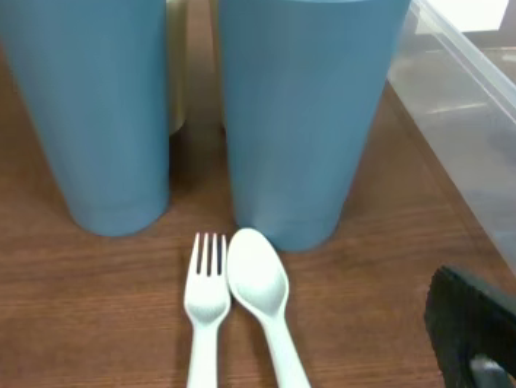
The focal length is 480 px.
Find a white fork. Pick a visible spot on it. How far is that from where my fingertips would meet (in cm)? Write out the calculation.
Where the fingertips would meet: pixel (201, 294), depth ≈ 9.5 cm
White fork: pixel (206, 285), depth ≈ 26.7 cm
Forward = object depth - fingertip depth = 26.7 - 9.5 = 17.2 cm
Right of the fingertips ≈ 0.1 cm
Down from the fingertips ≈ 5.6 cm
Straight-line distance = sqrt(forward^2 + right^2 + down^2) = sqrt(17.2^2 + 0.1^2 + 5.6^2) = 18.1 cm
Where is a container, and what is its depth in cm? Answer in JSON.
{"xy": [510, 91], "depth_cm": 23.4}
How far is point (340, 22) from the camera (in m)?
0.181
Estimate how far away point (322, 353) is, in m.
0.240
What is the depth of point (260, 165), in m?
0.250
